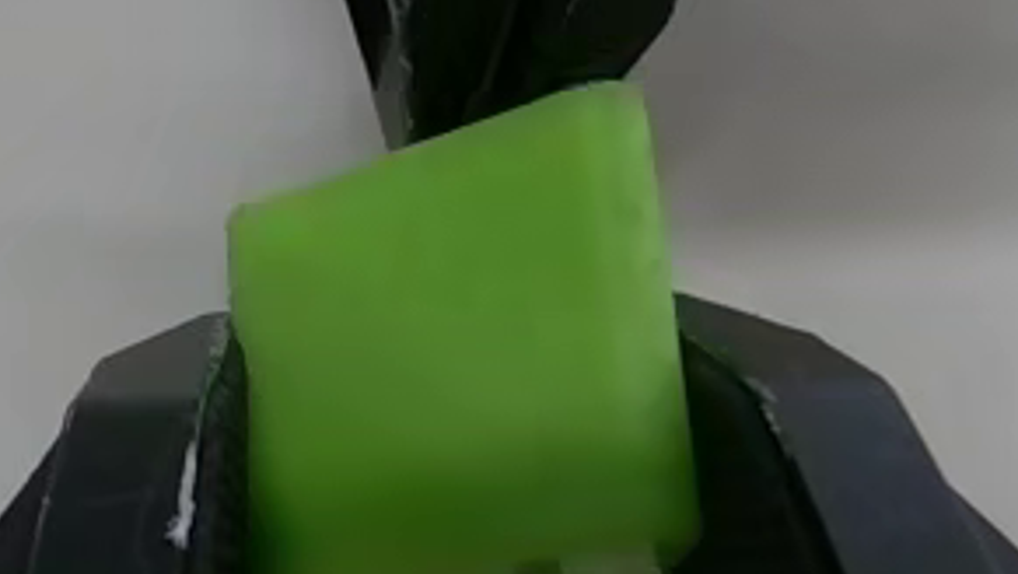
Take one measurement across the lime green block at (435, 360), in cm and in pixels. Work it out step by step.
Real span ≈ 2.6 cm
Edge pixels: (251, 381), (675, 334)
Span in pixels = √((675 − 251)² + (381 − 334)²) = 427 px
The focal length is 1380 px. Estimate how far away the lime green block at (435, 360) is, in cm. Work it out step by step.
Depth = focal length × real span / span in pixels = 1380 × 2.6 / 427 = 8.4 cm
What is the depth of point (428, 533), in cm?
8.0
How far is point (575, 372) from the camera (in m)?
0.078
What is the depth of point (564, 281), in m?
0.080
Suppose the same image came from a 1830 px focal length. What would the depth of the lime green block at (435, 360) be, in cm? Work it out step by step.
Depth = focal length × real span / span in pixels = 1830 × 2.6 / 427 = 11.1 cm
